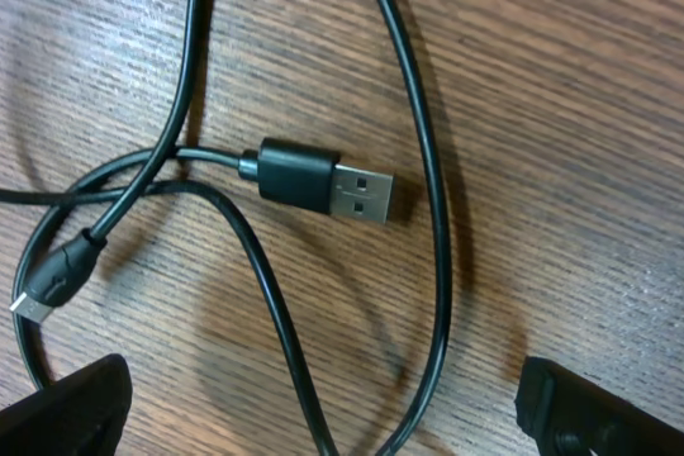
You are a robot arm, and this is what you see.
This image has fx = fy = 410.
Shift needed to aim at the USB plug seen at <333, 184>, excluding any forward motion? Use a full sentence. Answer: The sideways and vertical offset from the gripper's axis to the USB plug seen at <333, 184> is 0.1cm to the right and 4.3cm up.
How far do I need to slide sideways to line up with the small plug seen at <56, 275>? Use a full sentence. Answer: Relative to the jaws, the side-to-side position of the small plug seen at <56, 275> is 6.6cm to the left.
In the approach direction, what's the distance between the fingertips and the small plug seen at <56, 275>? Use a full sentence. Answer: Measured along the approach axis, the fingertips are short of the small plug seen at <56, 275> by 1.2cm.
